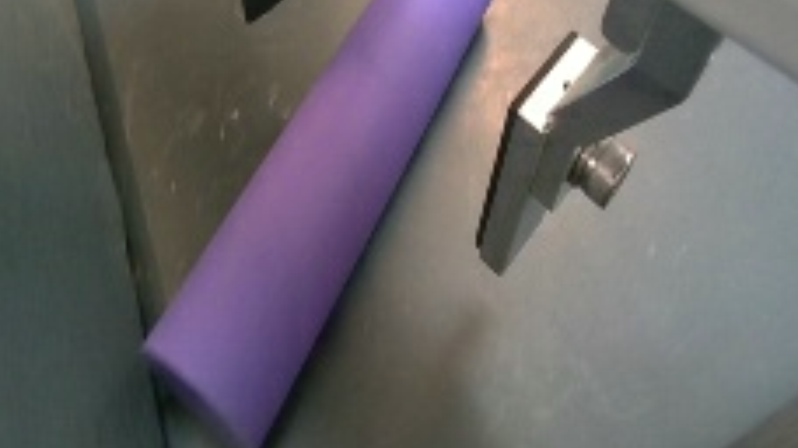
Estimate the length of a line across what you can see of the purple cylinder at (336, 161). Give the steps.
True size ≈ 3.2 cm
Opposite edges: (286, 135), (394, 192)
Size in pixels = sqrt((394 - 286)^2 + (192 - 135)^2) = 122 px
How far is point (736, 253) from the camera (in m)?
0.165
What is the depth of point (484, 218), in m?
0.134
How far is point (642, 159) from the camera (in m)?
0.179
